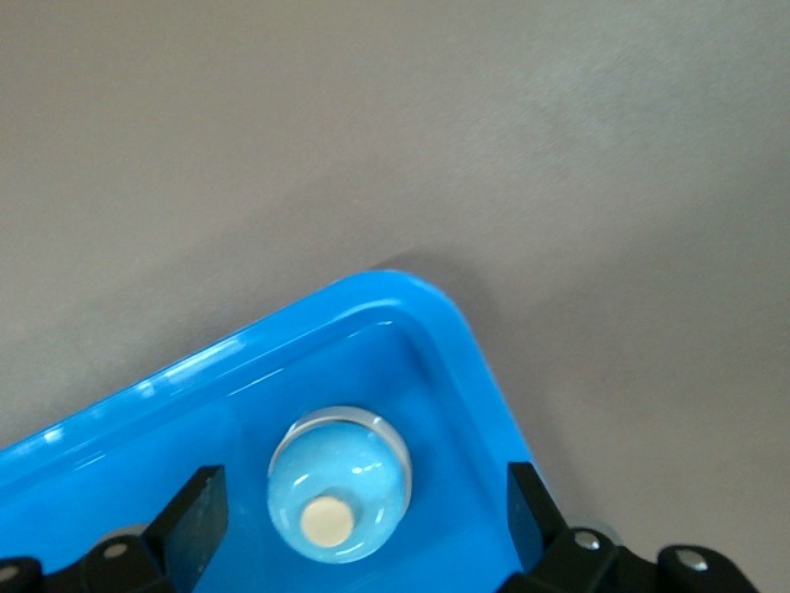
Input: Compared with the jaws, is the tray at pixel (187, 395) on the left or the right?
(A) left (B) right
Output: (A)
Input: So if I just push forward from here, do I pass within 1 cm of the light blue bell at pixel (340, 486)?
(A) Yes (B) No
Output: (B)
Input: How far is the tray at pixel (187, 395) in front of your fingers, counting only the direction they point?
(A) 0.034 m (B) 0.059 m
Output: (A)
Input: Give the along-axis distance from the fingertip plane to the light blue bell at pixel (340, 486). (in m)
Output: 0.024 m
